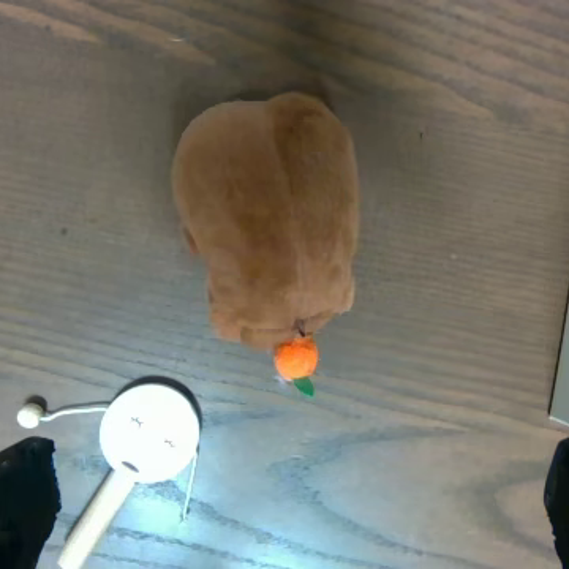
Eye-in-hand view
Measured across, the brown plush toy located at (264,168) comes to 8 cm.
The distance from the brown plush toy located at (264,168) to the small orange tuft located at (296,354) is 9 cm.
